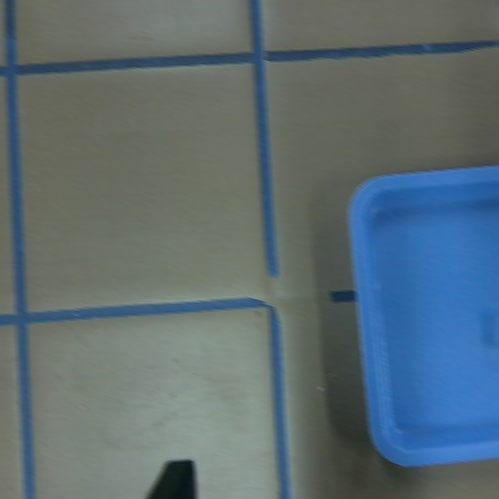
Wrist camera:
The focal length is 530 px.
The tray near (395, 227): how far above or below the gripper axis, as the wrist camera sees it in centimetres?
Up: 6.4 cm

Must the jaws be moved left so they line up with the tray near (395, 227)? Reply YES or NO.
NO

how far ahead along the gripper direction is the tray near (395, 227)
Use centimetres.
36.3 cm

